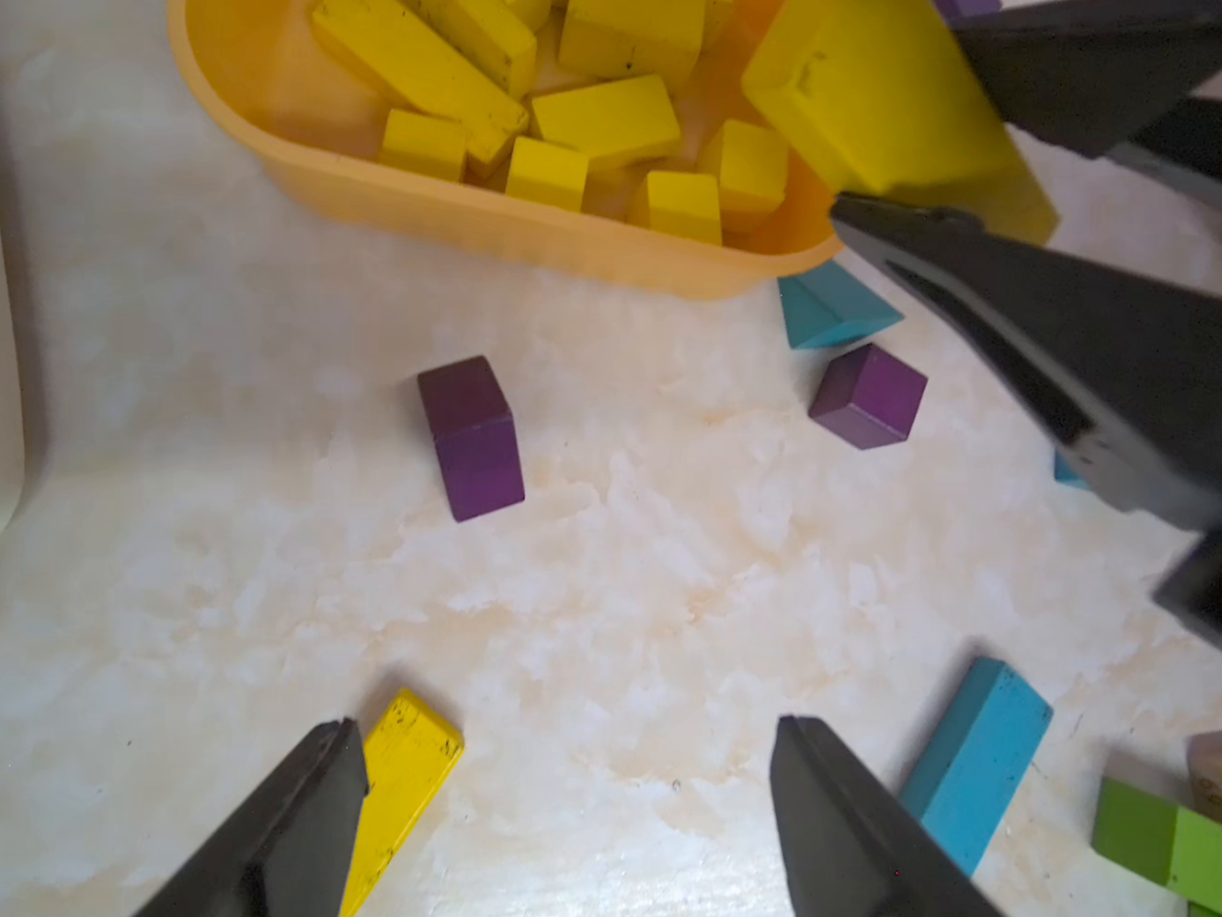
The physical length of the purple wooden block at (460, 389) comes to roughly six centimetres.
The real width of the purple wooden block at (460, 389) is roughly three centimetres.
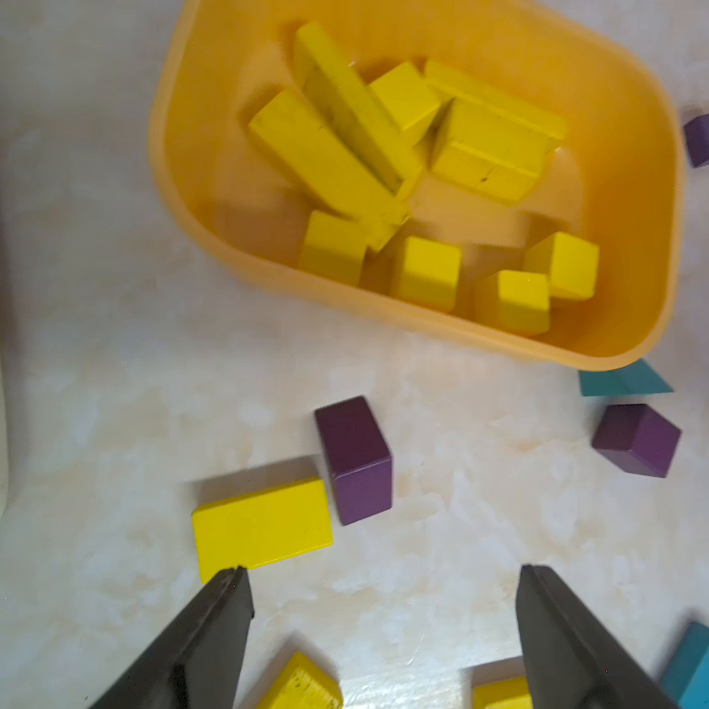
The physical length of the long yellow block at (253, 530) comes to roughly six centimetres.
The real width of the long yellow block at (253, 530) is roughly three centimetres.
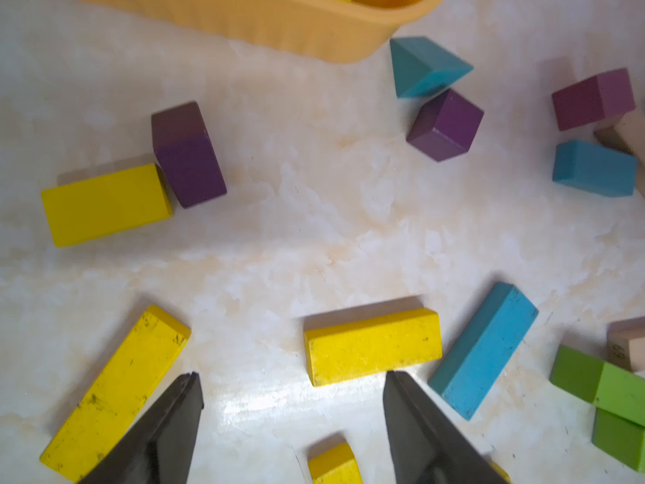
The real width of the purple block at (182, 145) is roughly three centimetres.
